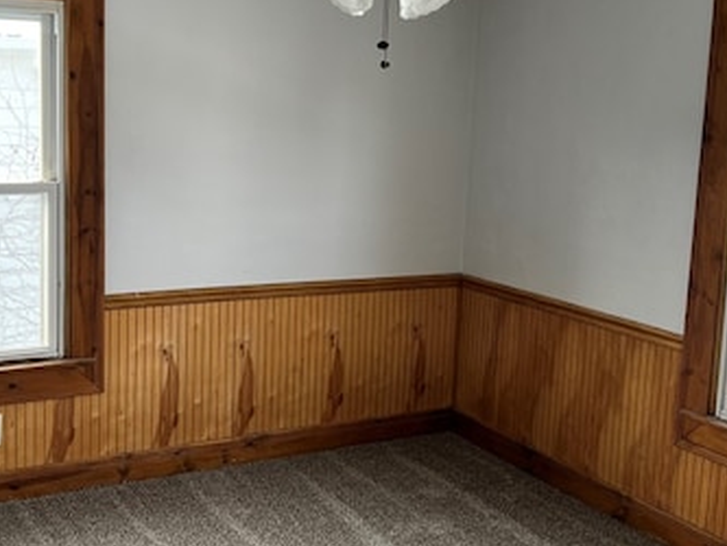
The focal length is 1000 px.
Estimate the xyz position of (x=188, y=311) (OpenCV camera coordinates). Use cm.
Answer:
(-73, 16, 415)

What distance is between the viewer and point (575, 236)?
4.17 m

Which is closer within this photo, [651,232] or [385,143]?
[651,232]

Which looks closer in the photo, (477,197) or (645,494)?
(645,494)

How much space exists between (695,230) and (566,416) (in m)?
1.04

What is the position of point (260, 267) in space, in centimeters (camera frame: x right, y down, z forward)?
(-45, -3, 430)

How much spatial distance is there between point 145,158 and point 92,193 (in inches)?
10.3

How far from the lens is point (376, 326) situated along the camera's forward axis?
4656 mm

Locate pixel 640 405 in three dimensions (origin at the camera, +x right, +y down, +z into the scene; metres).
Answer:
(1.06, 0.50, 3.89)

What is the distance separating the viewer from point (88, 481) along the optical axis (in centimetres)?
402

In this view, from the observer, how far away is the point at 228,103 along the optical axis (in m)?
4.09

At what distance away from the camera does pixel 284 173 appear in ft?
14.0

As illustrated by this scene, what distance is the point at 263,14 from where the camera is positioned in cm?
410

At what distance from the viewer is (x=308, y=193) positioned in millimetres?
4359

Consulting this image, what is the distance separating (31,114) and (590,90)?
2198mm

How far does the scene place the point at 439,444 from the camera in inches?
186

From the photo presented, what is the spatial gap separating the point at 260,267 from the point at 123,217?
0.66 m

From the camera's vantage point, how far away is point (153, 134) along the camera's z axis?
393cm

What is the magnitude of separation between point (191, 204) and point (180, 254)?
0.21m

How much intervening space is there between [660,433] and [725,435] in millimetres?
313

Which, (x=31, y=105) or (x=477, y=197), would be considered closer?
(x=31, y=105)
